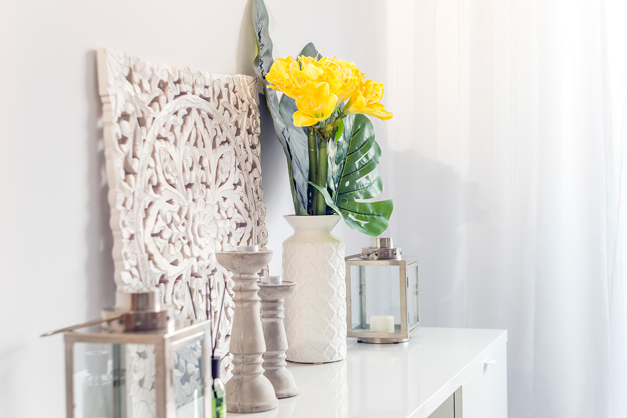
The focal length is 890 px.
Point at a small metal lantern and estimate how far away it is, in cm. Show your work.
Location: (381, 294)
Endpoints: (380, 238), (384, 342)
Size in pixels = √((384 − 380)² + (342 − 238)²) = 104 px
Actual size ≈ 23.7 cm
Distance from the camera = focal length × actual size / size in pixels = 890 × 23.7 / 104 = 202.8 cm
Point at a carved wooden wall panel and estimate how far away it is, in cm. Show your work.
Location: (180, 177)
Endpoints: (163, 64), (226, 373)
Size in pixels = √((226 − 163)² + (373 − 64)²) = 315 px
Actual size ≈ 54.5 cm
Distance from the camera = focal length × actual size / size in pixels = 890 × 54.5 / 315 = 154.0 cm
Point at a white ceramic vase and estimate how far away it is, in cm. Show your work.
Location: (315, 290)
Endpoints: (313, 216), (318, 361)
Size in pixels = √((318 − 313)² + (361 − 216)²) = 145 px
Actual size ≈ 28.9 cm
Distance from the camera = focal length × actual size / size in pixels = 890 × 28.9 / 145 = 177.4 cm
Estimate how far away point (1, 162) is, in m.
1.262
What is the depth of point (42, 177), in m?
1.316
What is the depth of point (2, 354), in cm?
125.3
